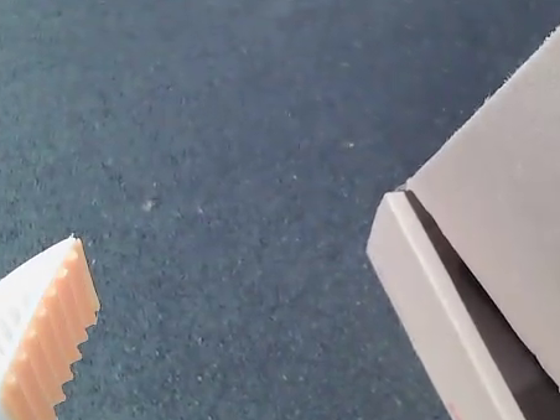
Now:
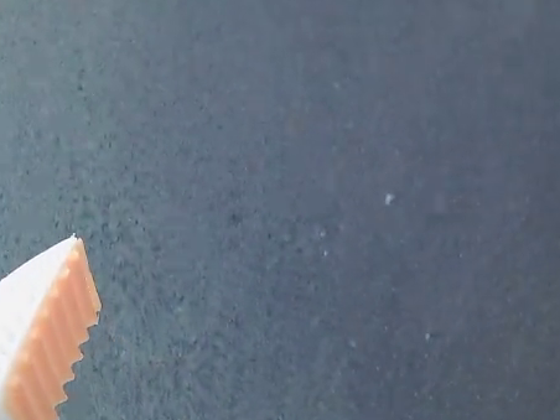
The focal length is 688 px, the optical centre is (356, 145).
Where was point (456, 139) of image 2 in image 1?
[214, 142]
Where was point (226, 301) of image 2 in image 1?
hidden
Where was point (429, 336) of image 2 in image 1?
[200, 345]
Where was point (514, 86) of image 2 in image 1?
[273, 83]
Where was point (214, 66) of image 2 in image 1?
out of view
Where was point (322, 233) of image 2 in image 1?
[90, 247]
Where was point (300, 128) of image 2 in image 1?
[66, 143]
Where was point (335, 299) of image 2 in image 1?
[106, 312]
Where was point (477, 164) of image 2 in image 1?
[236, 166]
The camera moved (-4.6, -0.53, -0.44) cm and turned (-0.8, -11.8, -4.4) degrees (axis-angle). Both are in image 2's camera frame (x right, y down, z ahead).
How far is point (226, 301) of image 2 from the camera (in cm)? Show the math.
Match in image 1: hidden, so can't triangulate
Estimated depth ≈ 29.8 cm
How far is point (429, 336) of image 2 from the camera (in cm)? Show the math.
Match in image 1: (200, 345)
Lens distortion: too large to triangulate
Estimated depth ≈ 28.4 cm
